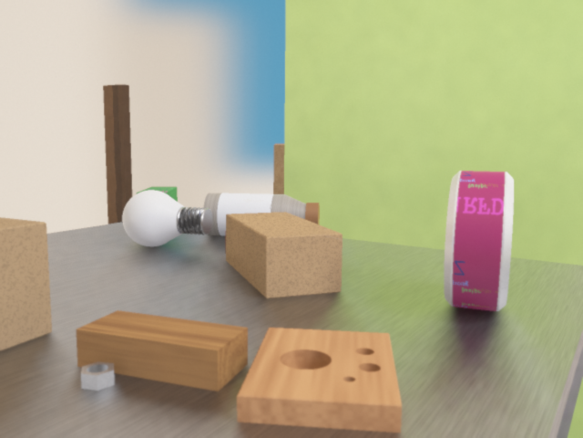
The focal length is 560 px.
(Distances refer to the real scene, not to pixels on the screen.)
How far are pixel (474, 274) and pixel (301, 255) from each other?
Approx. 111mm

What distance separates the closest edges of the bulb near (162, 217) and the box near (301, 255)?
Approx. 46mm

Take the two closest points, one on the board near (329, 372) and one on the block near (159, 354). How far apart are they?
Approx. 6mm

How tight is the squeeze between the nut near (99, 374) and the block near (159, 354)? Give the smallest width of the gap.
Approx. 5mm

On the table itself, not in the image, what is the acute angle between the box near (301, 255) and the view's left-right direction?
Approx. 71 degrees

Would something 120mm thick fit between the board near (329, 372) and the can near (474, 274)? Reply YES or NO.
NO

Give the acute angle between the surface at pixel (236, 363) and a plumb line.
Approx. 0 degrees

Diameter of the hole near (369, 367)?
Approx. 9mm

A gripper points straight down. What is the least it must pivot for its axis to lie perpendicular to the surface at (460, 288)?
Approx. 57 degrees

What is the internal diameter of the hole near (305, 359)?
Approx. 22mm

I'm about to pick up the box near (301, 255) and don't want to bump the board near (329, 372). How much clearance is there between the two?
Approx. 85mm

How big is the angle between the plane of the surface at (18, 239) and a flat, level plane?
Approx. 90 degrees

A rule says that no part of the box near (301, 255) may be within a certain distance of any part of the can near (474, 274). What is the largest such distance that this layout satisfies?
Approx. 70mm

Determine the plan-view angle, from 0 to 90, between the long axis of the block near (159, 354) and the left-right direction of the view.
Approx. 19 degrees

